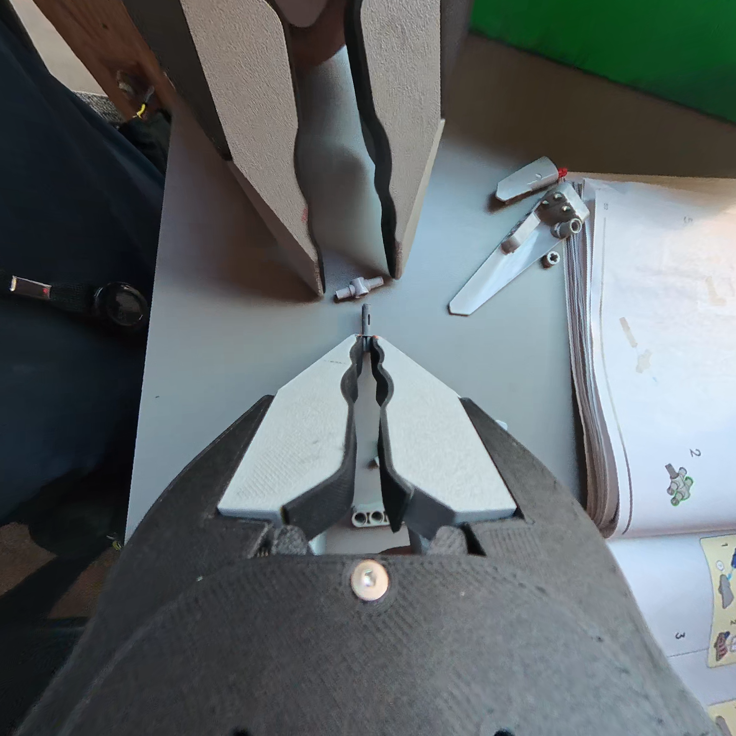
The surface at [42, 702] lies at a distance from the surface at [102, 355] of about 7.3in.
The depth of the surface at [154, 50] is 3.3in.
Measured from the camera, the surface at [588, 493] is 6.4in away.
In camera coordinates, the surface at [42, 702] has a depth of 1.6in.
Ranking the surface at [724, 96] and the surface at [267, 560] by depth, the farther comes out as the surface at [724, 96].
